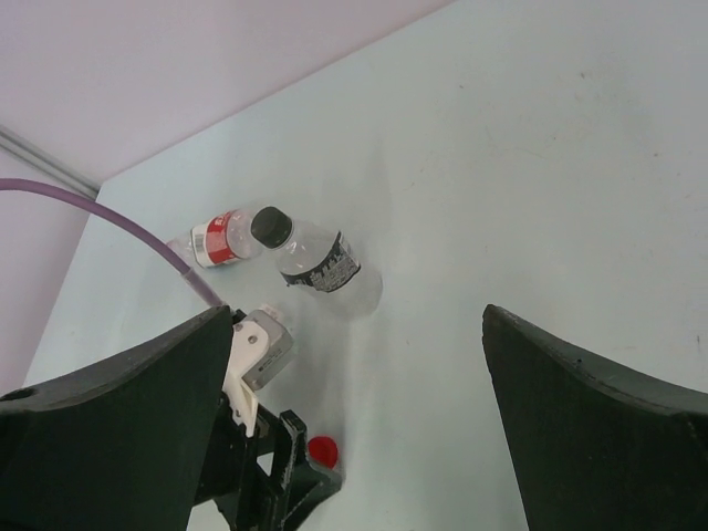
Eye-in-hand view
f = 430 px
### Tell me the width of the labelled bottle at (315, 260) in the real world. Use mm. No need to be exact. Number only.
58

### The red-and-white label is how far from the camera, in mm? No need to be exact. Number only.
559

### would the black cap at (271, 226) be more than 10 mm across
yes

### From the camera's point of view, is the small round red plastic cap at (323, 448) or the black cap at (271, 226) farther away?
small round red plastic cap

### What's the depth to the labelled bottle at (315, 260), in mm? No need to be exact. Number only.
357

